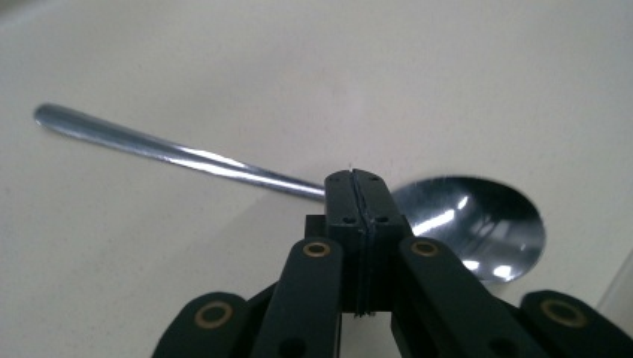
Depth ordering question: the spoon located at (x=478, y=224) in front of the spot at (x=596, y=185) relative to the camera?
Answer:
yes
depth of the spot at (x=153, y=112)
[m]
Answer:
0.13 m, roughly.
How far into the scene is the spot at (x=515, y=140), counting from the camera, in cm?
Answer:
It's about 14 cm away.
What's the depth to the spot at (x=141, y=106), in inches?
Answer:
Depth: 5 in.
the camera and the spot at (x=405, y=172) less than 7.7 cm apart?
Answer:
no
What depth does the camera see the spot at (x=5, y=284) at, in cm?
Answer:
About 10 cm.
